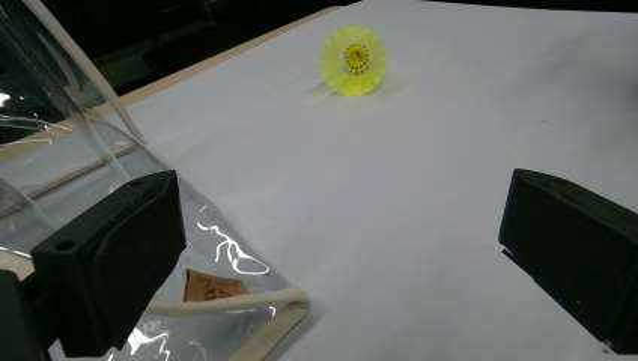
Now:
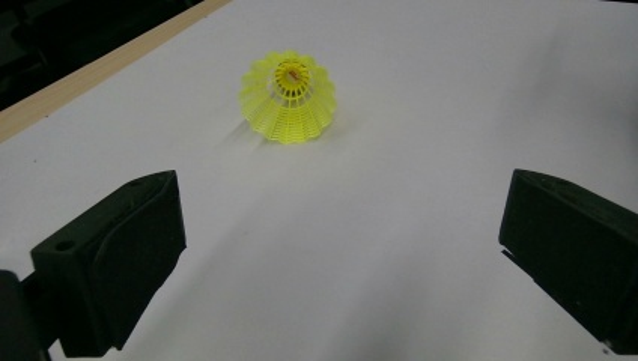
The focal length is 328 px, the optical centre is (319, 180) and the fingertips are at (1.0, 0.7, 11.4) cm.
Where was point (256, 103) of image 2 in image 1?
[330, 66]
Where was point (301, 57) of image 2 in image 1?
[365, 33]
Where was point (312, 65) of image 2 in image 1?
[371, 38]
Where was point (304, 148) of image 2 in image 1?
[360, 100]
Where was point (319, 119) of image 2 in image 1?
[373, 79]
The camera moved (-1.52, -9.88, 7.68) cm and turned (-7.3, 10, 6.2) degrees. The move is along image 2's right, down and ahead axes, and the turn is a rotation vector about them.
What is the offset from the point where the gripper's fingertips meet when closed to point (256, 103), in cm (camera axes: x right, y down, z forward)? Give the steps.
Match in image 1: (330, 66)
Lens distortion: small
Corrected for the turn = (330, 66) rotated by (7.3, -10, -6.2) degrees = (256, 17)
Disparity in y = 17 - 103 = -86 px
Pixels from centre = 17 - 180 = -163 px
Depth = (focal length × move down - pixels from centre × move ahead) / disparity = (328 × (-9.88) - (-163) × 7.68) / (-86) = (-3240.64 - (-1251.84)) / (-86) = -1988.8 / (-86) = 23.1 cm
Right of the camera = (x - centre x) × depth / focal length = (256 - 319) × 23.1 / 328 = -4.4 cm
Down from the camera = (y - centre y) × depth / focal length = (103 - 180) × 23.1 / 328 = -5.4 cm
Offset = (right, down, depth) - fingertips = (-4.4, -5.4, 23.1) - (1.0, 0.7, 11.4) = (-5.4, -6.1, 11.7) cm
Between the fingers? no
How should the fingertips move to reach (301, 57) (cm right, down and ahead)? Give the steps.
Match in image 1: (365, 33)
Lens distortion: small
Corrected for the turn = (365, 33) rotated by (7.3, -10, -6.2) degrees = (289, -21)
Disparity in y = -21 - 57 = -78 px
Pixels from centre = -21 - 180 = -201 px
Depth = (focal length × move down - pixels from centre × move ahead) / disparity = (328 × (-9.88) - (-201) × 7.68) / (-78) = (-3240.64 - (-1543.68)) / (-78) = -1696.96 / (-78) = 21.8 cm
Right of the camera = (x - centre x) × depth / focal length = (301 - 319) × 21.8 / 328 = -1.2 cm
Down from the camera = (y - centre y) × depth / focal length = (57 - 180) × 21.8 / 328 = -8.2 cm
Offset = (right, down, depth) - fingertips = (-1.2, -8.2, 21.8) - (1.0, 0.7, 11.4) = (-2.2, -8.9, 10.4) cm
Between the fingers? no
